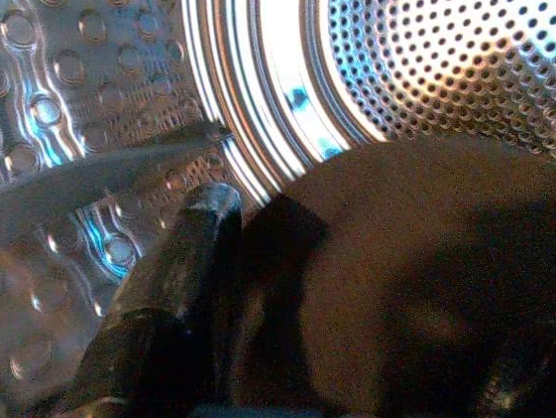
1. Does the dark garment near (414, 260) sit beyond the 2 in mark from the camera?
Yes.
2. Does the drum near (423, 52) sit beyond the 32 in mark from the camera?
No.
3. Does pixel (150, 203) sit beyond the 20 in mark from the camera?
No.
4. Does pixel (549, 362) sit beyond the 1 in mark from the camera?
Yes.
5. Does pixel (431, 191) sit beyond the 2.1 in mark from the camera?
Yes.
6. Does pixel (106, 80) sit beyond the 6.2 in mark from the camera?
Yes.
